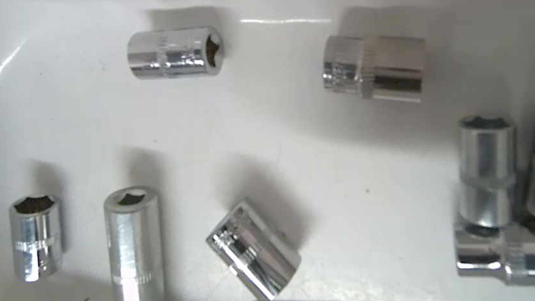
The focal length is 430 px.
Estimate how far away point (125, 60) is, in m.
0.142
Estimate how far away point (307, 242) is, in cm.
14.0
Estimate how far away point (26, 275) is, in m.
0.157
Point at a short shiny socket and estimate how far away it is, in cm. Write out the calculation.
Position in the image: (244, 241)
Endpoints: (224, 218), (286, 285)
Size in the image = √((286 − 224)² + (285 − 218)²) = 91 px
Real size ≈ 2.7 cm
Distance = focal length × real size ÷ size in the image = 430 × 2.7 ÷ 91 = 12.8 cm
